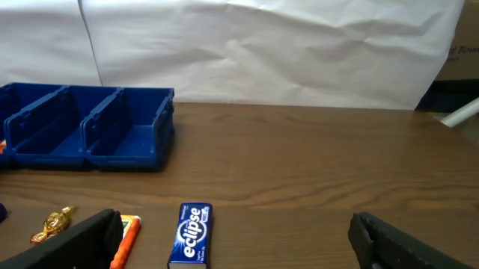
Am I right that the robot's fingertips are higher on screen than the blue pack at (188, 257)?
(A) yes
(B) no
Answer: A
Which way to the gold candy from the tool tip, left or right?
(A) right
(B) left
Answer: B
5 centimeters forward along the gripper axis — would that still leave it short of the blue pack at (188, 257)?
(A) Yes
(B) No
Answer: A
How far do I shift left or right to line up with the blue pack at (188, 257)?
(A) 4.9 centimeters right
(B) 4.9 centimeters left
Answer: B
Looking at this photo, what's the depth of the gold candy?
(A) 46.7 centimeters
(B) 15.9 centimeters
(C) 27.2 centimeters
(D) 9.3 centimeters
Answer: C
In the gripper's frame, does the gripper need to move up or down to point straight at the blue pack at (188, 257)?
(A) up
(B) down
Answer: B
